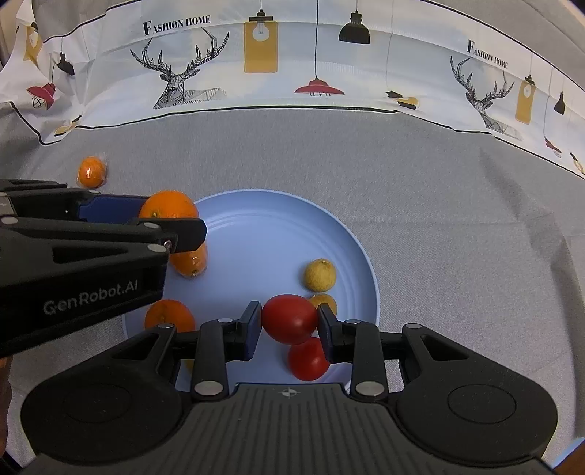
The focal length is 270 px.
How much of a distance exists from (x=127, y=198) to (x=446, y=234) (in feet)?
0.954

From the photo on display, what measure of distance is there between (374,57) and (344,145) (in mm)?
253

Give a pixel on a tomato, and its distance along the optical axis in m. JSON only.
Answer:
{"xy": [289, 319], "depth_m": 0.130}

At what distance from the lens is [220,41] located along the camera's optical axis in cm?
38.2

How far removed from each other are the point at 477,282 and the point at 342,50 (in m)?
0.438

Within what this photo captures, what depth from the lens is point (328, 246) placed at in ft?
0.767

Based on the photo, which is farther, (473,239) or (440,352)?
(473,239)

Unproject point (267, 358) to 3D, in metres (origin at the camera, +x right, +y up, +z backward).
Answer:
(-0.017, -0.085, -0.191)

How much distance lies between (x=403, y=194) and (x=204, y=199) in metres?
0.211

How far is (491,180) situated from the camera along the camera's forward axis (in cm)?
30.3

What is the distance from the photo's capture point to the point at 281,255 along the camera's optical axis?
23.5 centimetres

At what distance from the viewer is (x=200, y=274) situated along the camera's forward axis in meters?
0.223

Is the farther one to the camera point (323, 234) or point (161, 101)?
point (161, 101)

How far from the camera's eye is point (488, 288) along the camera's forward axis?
226mm

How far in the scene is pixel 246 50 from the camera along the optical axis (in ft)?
1.306

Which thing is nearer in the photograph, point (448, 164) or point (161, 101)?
point (448, 164)

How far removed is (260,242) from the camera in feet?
0.789

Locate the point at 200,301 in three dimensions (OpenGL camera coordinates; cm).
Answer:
(-7.4, -4.6, -21.1)
